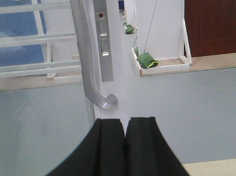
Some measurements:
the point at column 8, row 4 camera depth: 48 cm
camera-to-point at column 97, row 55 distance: 51 cm
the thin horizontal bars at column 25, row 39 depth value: 50 cm
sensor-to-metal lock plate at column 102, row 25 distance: 48 cm
